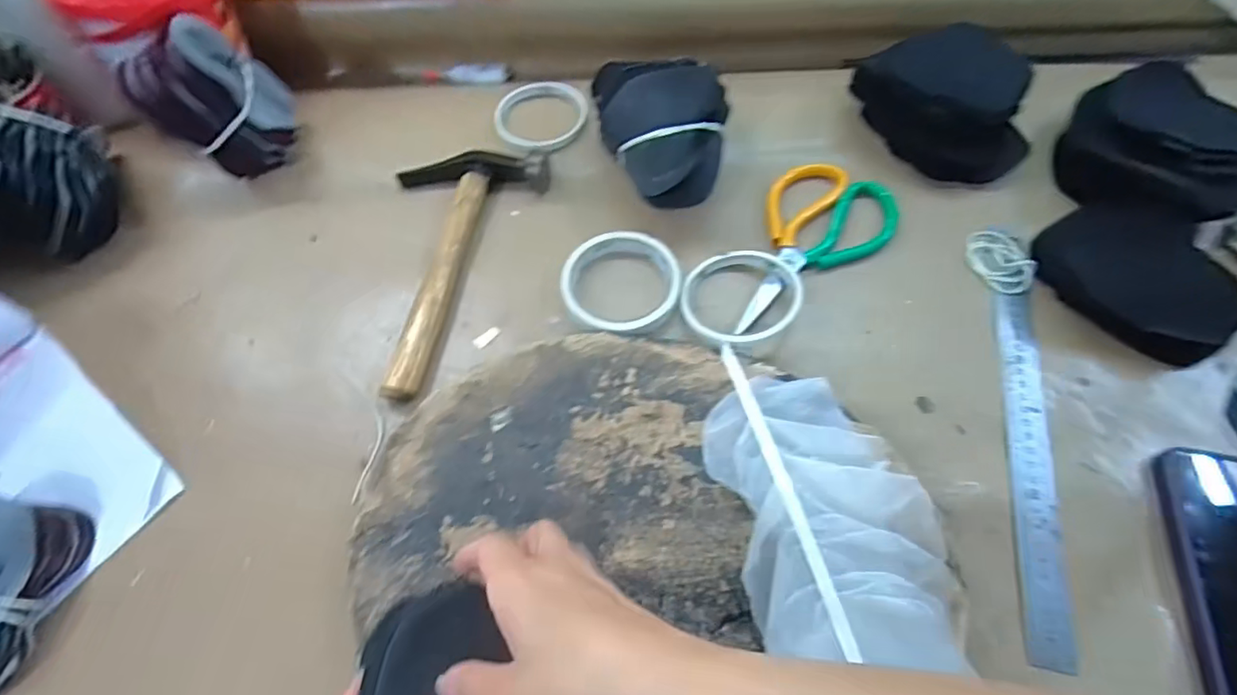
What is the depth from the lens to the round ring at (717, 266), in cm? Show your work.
Edges: (678, 300), (804, 299)
True span across the line of sight ~ 9.4 cm
Apparent span = sqrt((804 - 678)**2 + (300 - 299)**2) = 126 px
Focal length ~ 580 px
Depth = focal length * true span / apparent span = 580 * 9.4 / 126 = 43.3 cm
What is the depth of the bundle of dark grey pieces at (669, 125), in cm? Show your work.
Edges: (660, 60), (660, 208)
True span across the line of sight ~ 12.2 cm
Apparent span = 208 - 60 = 148 px
Depth = focal length * true span / apparent span = 580 * 12.2 / 148 = 47.8 cm
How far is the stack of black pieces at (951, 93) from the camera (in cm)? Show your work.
Edges: (849, 84), (1030, 84)
True span across the line of sight ~ 15.3 cm
Apparent span = 1030 - 849 = 181 px
Depth = focal length * true span / apparent span = 580 * 15.3 / 181 = 49.0 cm
